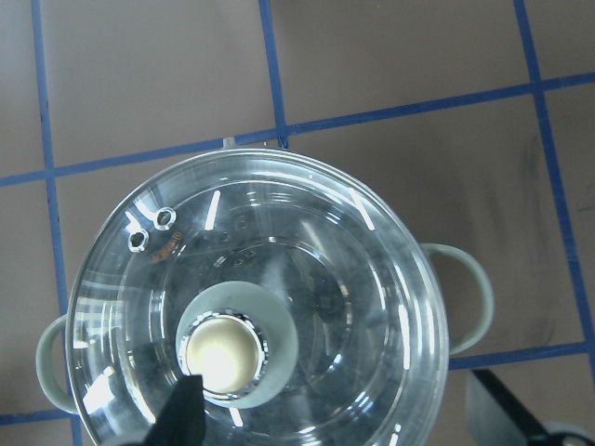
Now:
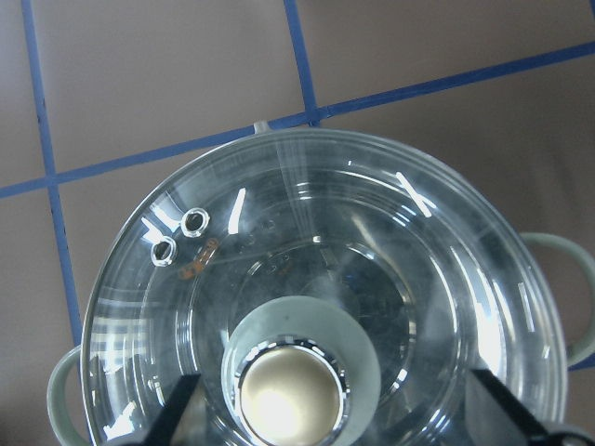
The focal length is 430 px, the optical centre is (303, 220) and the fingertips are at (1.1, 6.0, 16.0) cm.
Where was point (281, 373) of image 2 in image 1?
[217, 335]
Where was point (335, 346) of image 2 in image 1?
[264, 321]
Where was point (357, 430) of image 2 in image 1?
[277, 387]
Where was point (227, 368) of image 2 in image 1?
[179, 333]
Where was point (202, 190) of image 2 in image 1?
[174, 192]
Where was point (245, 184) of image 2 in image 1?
[209, 190]
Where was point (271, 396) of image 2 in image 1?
[208, 352]
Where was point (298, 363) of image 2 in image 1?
[231, 330]
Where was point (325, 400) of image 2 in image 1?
[249, 358]
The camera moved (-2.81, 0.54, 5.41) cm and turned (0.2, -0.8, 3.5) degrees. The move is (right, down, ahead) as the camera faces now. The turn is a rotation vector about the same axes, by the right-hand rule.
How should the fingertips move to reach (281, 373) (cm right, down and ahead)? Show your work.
Same point in image 1: (217, 335)
Lens distortion: small
Without the rotation = (217, 335) rotated by (-0.2, 0.8, -3.5) degrees = (230, 341)
Shift in x = 230 - 281 = -51 px
Pixels from centre = 230 - 303 = -73 px
Depth = (focal length * move right - pixels from centre * move ahead) / shift = (430 * (-2.81) - (-73) * 5.41) / (-51) = (-1208.3 - (-394.93)) / (-51) = -813.37 / (-51) = 15.9 cm
Right of the camera = (x - centre x) * depth / focal length = (281 - 303) * 15.9 / 430 = -0.8 cm
Down from the camera = (y - centre y) * depth / focal length = (373 - 220) * 15.9 / 430 = 5.7 cm
From the fingertips = (right, down, depth) - fingertips = (-0.8, 5.7, 15.9) - (1.1, 6.0, 16.0) = (-1.9, -0.3, -0.1) cm
Between the fingers? yes
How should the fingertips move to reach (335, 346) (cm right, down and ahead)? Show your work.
Same point in image 1: (264, 321)
Lens distortion: small
Without the rotation = (264, 321) rotated by (-0.2, 0.8, -3.5) degrees = (276, 324)
Shift in x = 276 - 335 = -59 px
Pixels from centre = 276 - 303 = -27 px
Depth = (focal length * move right - pixels from centre * move ahead) / shift = (430 * (-2.81) - (-27) * 5.41) / (-59) = (-1208.3 - (-146.07)) / (-59) = -1062.23 / (-59) = 18.0 cm
Right of the camera = (x - centre x) * depth / focal length = (335 - 303) * 18.0 / 430 = 1.3 cm
Down from the camera = (y - centre y) * depth / focal length = (346 - 220) * 18.0 / 430 = 5.3 cm
From the fingertips = (right, down, depth) - fingertips = (1.3, 5.3, 18.0) - (1.1, 6.0, 16.0) = (0.2, -0.7, 2.0) cm
Between the fingers? no
